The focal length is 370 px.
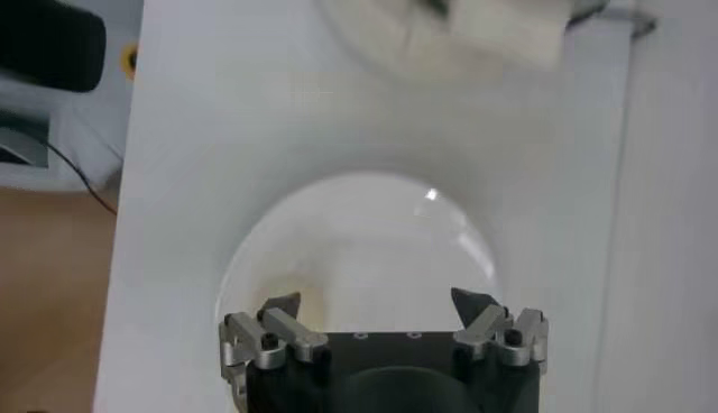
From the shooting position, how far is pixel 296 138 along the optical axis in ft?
1.274

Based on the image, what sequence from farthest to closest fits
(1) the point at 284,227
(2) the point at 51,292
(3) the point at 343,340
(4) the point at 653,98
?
(2) the point at 51,292, (4) the point at 653,98, (1) the point at 284,227, (3) the point at 343,340

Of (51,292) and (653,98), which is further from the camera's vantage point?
(51,292)

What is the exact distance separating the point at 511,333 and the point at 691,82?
0.477 m

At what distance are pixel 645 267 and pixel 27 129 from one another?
3.743 ft

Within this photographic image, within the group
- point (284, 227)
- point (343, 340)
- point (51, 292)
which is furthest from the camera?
point (51, 292)

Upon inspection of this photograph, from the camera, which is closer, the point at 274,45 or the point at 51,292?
the point at 274,45

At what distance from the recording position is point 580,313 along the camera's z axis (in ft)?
1.574

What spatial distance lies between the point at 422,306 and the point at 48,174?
2.865 feet

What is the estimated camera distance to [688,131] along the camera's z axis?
17.00 inches

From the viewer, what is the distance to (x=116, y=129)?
0.812 metres

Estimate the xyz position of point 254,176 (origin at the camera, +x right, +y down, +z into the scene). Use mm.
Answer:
(-110, -37, 378)

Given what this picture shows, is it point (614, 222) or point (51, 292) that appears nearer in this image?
point (614, 222)

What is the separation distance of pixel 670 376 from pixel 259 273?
19.99 inches

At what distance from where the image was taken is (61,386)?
1.044 metres

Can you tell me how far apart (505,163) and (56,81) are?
2.954 ft

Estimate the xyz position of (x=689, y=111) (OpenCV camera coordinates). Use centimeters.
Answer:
(38.8, -12.0, 43.3)

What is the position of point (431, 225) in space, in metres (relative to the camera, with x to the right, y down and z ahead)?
(0.077, 0.013, 0.409)

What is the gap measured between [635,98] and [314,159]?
1.427 ft

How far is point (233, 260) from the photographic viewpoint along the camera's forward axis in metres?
0.353

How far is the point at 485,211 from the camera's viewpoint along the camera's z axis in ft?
1.452

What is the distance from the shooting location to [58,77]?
767mm

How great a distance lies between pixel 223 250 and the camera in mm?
372
